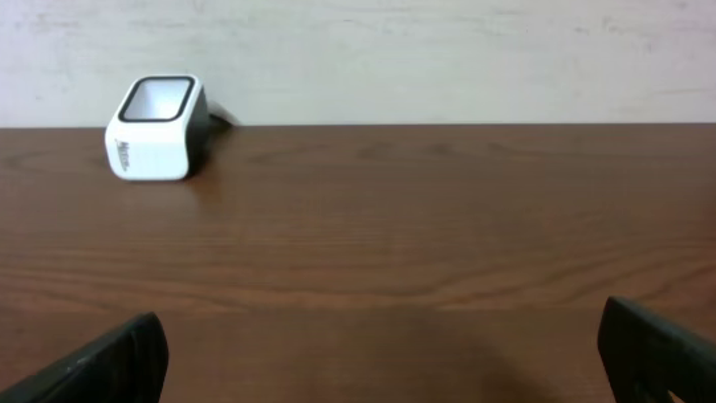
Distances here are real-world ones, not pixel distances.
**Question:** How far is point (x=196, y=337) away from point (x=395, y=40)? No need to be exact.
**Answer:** Point (x=196, y=337) and point (x=395, y=40) sit about 41 centimeters from each other.

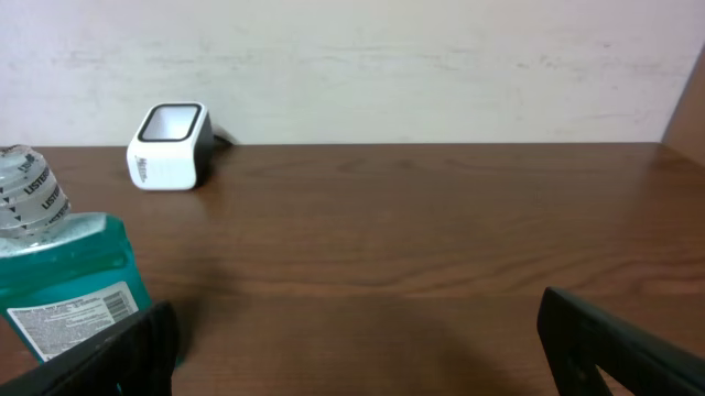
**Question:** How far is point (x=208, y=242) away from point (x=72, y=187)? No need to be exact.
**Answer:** Point (x=208, y=242) and point (x=72, y=187) sit about 26 centimeters from each other.

